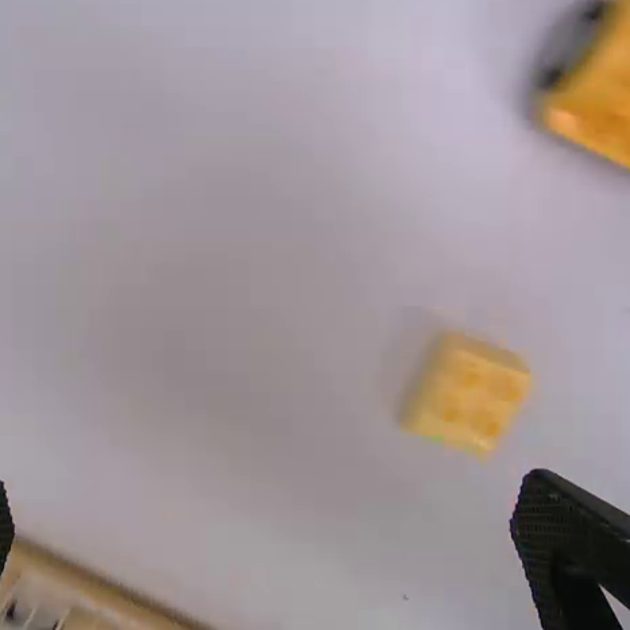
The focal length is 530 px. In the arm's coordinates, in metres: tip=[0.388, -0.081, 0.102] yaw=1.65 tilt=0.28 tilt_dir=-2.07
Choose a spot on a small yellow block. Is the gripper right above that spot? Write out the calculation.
Small yellow block: pixel (472, 387)
Where the gripper would land: (335, 304)
Offset right in the picture ≈ 0.054 m
Offset up in the picture ≈ -0.027 m
Picture right, in the arm's axes = (cos(yaw), sin(yaw)) = (cos(1.65), sin(1.65)) = (-0.079, 0.997)
Picture up, in the arm's axes = (-sin(yaw), cos(yaw)) = (-0.997, -0.079)
Move = offset right × picture right + offset up × picture up = 0.054 × (-0.079, 0.997) + (-0.027) × (-0.997, -0.079) = (0.023, 0.056) m
Goal = tip + move = (0.388, -0.081) + (0.023, 0.056) = (0.411, -0.025) m
Distance to move = √(0.023² + 0.056²) = 0.061 m
Lined up (within 0.02 m)? 0.061 ≥ 0.02, so no
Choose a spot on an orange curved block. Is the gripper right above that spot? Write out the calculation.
Orange curved block: pixel (617, 104)
Where the gripper would land: (335, 304)
Offset right in the picture ≈ 0.085 m
Offset up in the picture ≈ 0.073 m
Picture right, in the arm's axes = (cos(yaw), sin(yaw)) = (cos(1.65), sin(1.65)) = (-0.079, 0.997)
Picture up, in the arm's axes = (-sin(yaw), cos(yaw)) = (-0.997, -0.079)
Move = offset right × picture right + offset up × picture up = 0.085 × (-0.079, 0.997) + 0.073 × (-0.997, -0.079) = (-0.079, 0.079) m
Goal = tip + move = (0.388, -0.081) + (-0.079, 0.079) = (0.309, -0.002) m
Distance to move = √((-0.079)² + 0.079²) = 0.112 m
Lined up (within 0.02 m)? 0.112 ≥ 0.02, so no
